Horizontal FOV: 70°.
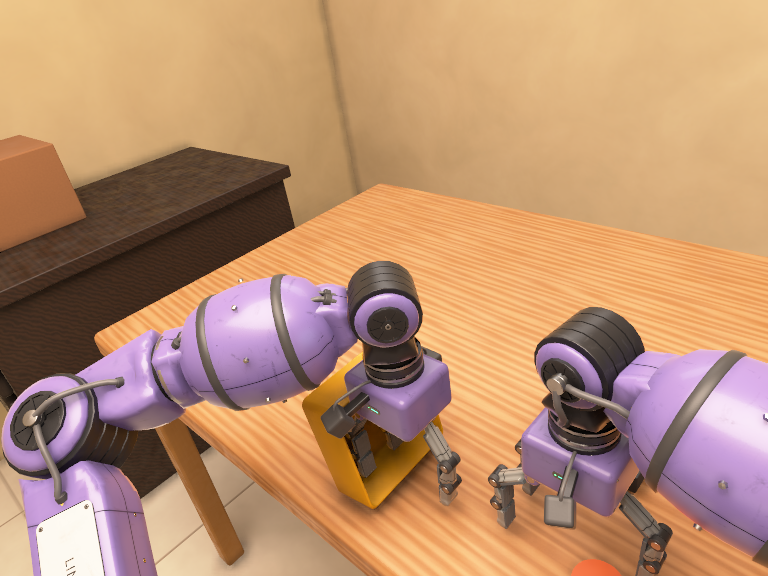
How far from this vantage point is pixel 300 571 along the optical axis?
1.464 meters

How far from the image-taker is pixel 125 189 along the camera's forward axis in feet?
6.039

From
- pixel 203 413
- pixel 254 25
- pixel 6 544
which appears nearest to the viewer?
pixel 203 413

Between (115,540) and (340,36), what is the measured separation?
2470mm

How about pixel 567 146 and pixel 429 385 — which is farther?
pixel 567 146

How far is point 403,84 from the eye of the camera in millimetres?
2406

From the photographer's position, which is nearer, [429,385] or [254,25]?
[429,385]

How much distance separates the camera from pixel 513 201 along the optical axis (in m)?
2.303

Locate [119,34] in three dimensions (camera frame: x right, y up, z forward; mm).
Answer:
(-929, 890, 1926)

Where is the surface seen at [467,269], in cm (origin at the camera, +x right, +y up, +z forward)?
(17.4, 3.9, 114.2)

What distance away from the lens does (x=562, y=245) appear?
1169 mm

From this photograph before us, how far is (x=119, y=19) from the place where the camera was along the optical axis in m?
1.913

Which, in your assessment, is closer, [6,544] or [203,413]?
[203,413]

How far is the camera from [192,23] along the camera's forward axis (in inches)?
82.68

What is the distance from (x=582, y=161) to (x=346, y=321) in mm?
1745

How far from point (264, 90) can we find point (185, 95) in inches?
14.70

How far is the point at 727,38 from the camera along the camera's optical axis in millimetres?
1542

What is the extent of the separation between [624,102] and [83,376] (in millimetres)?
1815

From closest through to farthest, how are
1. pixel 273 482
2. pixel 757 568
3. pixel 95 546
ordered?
pixel 95 546 < pixel 757 568 < pixel 273 482

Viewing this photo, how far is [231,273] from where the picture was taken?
1285 millimetres

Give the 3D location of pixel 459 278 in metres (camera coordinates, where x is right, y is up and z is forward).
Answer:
(0.154, 0.019, 1.116)

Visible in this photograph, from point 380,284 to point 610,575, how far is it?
381 mm

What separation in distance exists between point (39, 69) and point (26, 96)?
0.098 m
